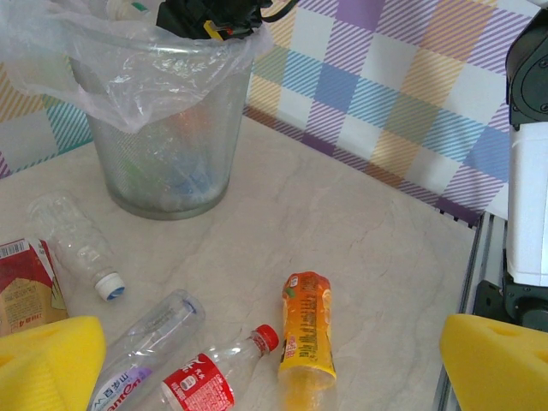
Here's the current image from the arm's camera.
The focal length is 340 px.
Vertical direction only, in the image: which way is the orange juice bottle from the white cap @ (111, 287), up or down?
A: down
B: up
A: down
To keep away from the orange juice bottle, should the gripper head left or head right?
A: right
B: left
B: left
Centring the white cap @ (111, 287) horizontally in the frame: does it need to travel right or left?
A: right
B: left
A: right
